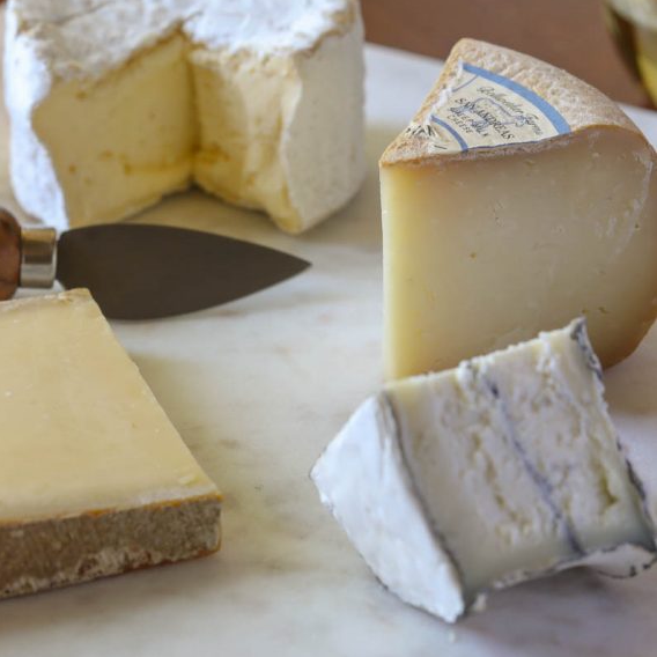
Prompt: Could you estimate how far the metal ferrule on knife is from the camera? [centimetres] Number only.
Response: 60.9

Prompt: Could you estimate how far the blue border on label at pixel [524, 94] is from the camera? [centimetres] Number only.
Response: 58.9

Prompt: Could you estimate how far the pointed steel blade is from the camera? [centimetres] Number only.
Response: 62.9

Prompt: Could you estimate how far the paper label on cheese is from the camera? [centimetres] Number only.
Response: 57.8

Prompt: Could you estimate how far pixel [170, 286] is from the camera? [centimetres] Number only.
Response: 62.5

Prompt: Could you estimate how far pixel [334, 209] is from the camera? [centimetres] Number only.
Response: 67.3

